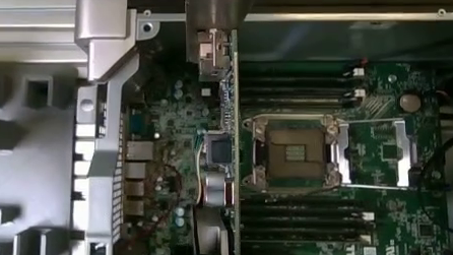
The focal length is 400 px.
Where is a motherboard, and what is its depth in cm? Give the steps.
Pixel: (336, 137)
Edge pixels: (134, 191), (445, 199)
Span in pixels = sqrt((445 - 134)**2 + (199 - 191)**2) = 311 px
Physical span ~ 29.8 cm
Distance = focal length * physical span / span in pixels = 400 * 29.8 / 311 = 38.3 cm
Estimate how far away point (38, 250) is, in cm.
38.5
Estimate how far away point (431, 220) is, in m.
0.376
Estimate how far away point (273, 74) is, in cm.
40.0
